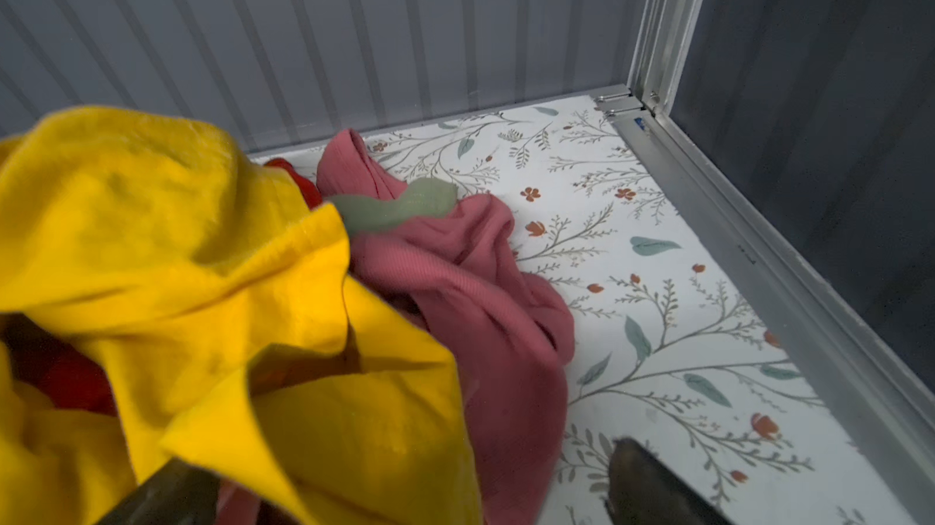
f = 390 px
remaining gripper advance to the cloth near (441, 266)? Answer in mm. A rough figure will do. 102
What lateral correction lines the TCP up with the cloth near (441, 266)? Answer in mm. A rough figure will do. right 15
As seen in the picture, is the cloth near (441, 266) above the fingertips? yes
